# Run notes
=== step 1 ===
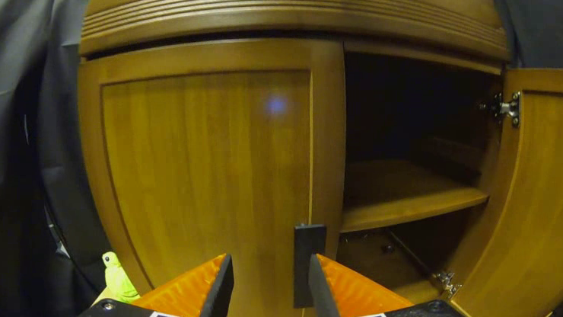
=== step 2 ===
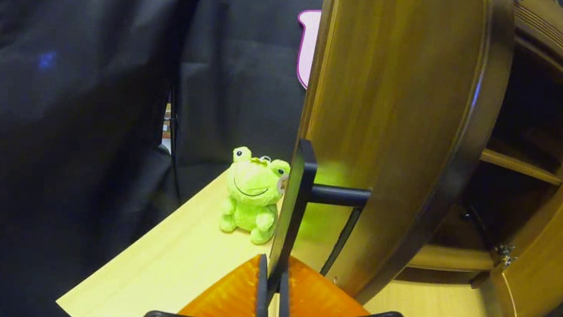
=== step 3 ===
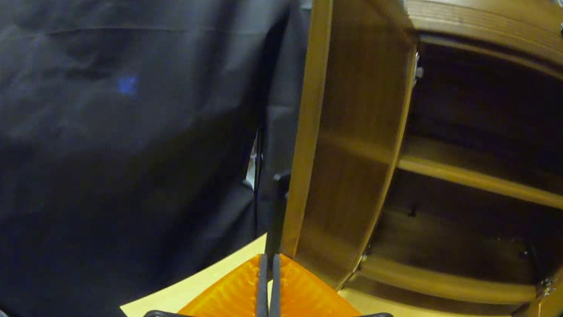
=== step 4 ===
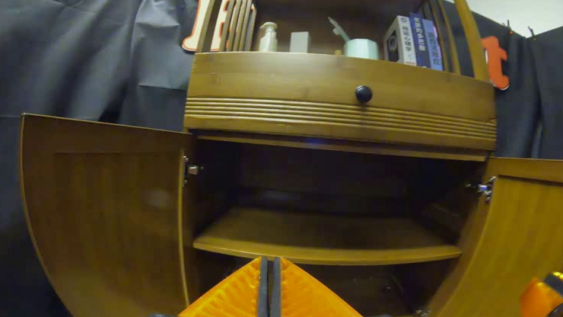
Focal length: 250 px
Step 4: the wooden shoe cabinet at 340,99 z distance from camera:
31.7cm.
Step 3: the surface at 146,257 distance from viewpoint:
53.4cm.
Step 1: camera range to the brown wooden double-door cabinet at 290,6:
18.6cm.
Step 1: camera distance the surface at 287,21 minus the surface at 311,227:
-4.1cm.
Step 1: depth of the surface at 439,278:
34.8cm.
